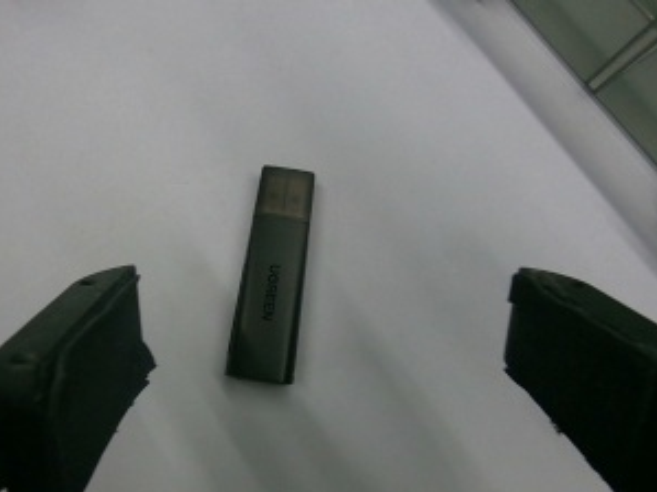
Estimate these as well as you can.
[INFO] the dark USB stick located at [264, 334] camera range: 127 millimetres
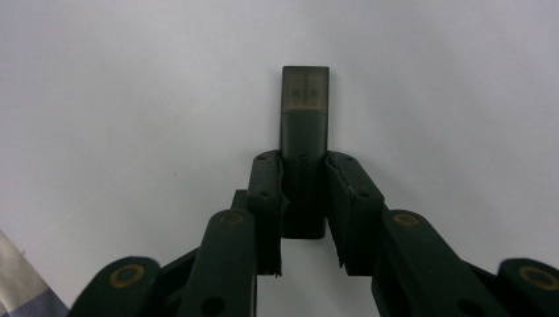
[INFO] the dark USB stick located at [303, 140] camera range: 85 millimetres
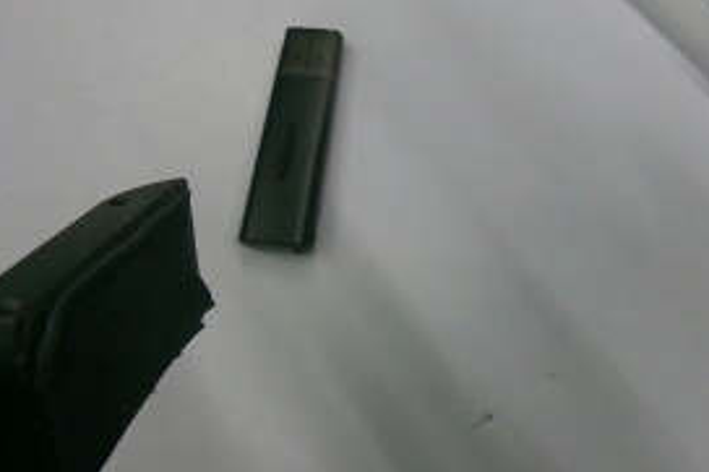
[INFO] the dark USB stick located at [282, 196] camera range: 138 millimetres
